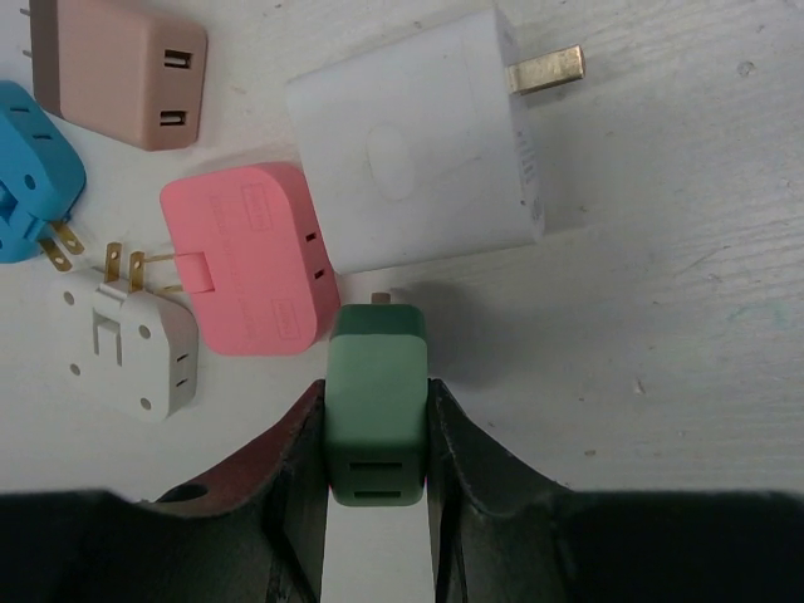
Operator: Between the pink adapter at <253, 263> and the image centre, which has the larger pixel x-coordinate, the object or the centre?
Robot: the centre
Operator: If the brown adapter at <118, 63> gets towed away from the middle of the image, which side goes first, right or left?
Robot: left
Operator: If y grows downward from the top of the photo, does the brown adapter at <118, 63> have a bigger y than the blue adapter at <43, 176>?
Robot: no
Operator: The brown adapter at <118, 63> would end up on which side, left or right, if the picture were turned through 360°?
Robot: left
Operator: If you trim the photo inward from its right edge, which gets cut off first, the blue adapter at <43, 176> or the pink adapter at <253, 263>?
Robot: the pink adapter
Operator: In an image editor, if I drag the blue adapter at <43, 176> horizontally until it overlaps the gripper, which direction, right or left, do I drag?
Robot: right
